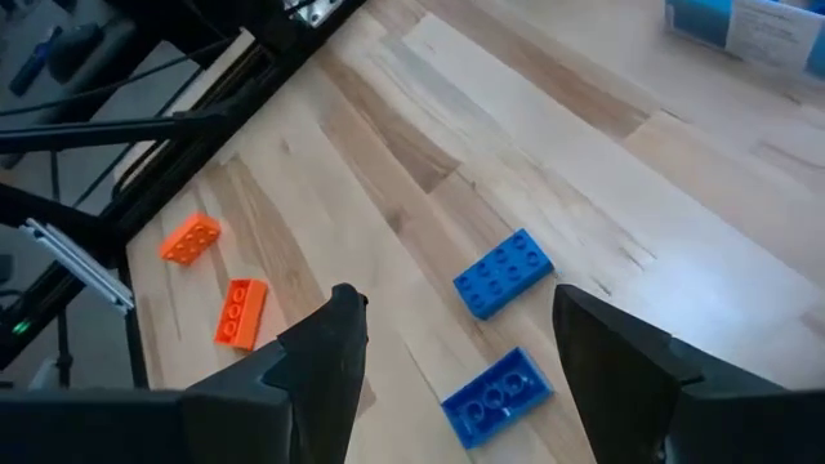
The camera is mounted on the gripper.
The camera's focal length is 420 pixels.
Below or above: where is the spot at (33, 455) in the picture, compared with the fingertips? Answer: below
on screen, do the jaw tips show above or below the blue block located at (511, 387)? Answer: above
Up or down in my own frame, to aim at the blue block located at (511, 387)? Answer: down
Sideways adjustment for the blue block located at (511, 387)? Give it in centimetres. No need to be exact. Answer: right 5
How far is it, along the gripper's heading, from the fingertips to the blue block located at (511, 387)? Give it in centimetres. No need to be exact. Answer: 12
